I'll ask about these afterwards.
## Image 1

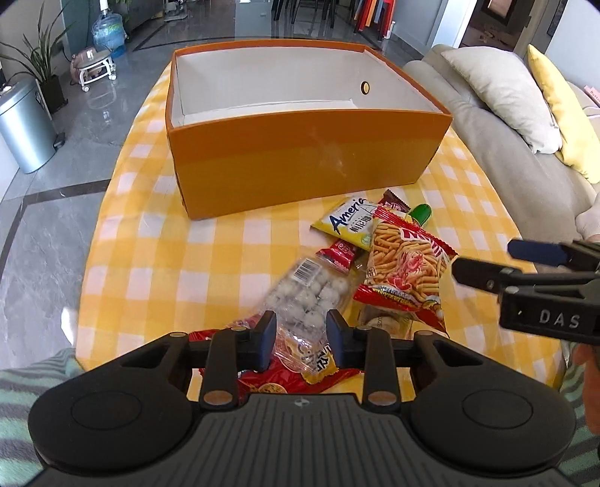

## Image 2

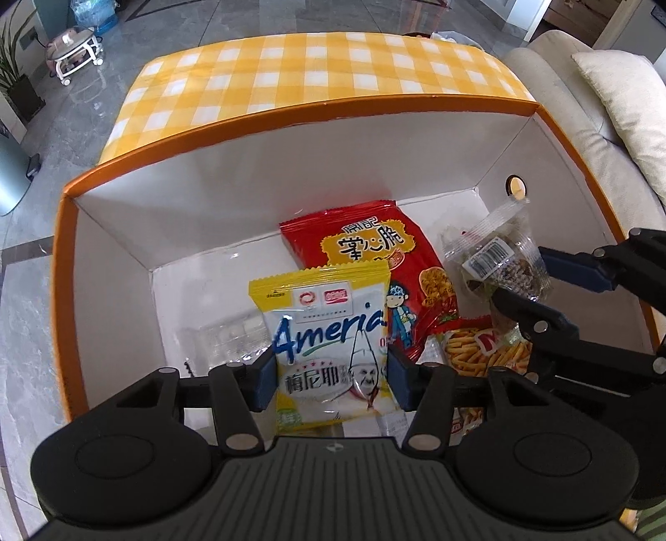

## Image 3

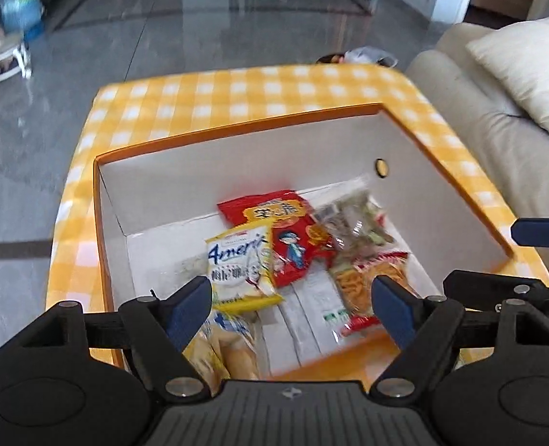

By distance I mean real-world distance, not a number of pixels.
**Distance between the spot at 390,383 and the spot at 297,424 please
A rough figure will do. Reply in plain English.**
approx 2 cm

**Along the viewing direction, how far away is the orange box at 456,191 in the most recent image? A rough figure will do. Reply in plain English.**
Around 29 cm.

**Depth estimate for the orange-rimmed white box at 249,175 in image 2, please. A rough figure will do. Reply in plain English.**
The depth is 15 cm.

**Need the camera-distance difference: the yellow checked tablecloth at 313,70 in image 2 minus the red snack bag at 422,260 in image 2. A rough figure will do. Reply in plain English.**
10 cm, approximately.

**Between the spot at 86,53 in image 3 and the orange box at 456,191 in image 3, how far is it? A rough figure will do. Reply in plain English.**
Best guess: 180 cm.

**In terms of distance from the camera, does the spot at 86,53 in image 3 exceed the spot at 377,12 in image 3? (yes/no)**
no

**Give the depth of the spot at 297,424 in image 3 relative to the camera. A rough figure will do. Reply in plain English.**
It's roughly 5 cm from the lens.

